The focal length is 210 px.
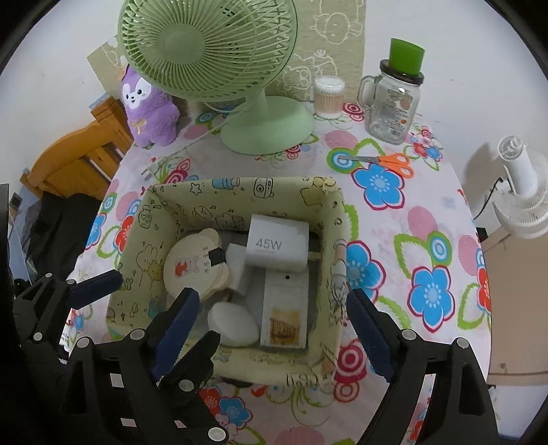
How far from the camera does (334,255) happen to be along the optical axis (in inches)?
5.70

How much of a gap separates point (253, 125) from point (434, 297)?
380mm

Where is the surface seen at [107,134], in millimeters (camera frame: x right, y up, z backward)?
(-447, 271, -392)

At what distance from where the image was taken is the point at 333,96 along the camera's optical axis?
0.993 ft

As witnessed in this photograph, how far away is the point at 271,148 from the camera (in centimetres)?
32.3

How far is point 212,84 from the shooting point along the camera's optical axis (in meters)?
0.187

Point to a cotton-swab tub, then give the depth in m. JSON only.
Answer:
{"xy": [328, 93], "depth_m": 0.299}

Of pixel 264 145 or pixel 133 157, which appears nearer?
pixel 264 145

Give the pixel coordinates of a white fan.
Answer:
(520, 198)

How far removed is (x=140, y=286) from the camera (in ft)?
0.589

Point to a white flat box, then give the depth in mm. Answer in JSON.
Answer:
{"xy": [284, 309], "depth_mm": 193}

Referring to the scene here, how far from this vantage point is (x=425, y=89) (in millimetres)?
294

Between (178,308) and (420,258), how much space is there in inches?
10.59

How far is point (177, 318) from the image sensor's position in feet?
0.276

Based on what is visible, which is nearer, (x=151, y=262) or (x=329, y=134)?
(x=151, y=262)

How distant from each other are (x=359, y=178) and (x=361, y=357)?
0.238m

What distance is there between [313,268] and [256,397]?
0.160 meters

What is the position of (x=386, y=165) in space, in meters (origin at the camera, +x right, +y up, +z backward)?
(0.181, 0.110, -0.287)

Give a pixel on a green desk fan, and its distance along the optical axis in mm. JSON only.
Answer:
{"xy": [263, 123], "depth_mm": 328}

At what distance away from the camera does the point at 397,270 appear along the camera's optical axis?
22.0cm

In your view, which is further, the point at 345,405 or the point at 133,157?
the point at 133,157

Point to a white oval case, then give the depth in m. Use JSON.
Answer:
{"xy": [233, 325], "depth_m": 0.175}

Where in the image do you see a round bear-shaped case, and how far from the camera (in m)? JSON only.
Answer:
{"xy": [192, 265], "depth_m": 0.203}
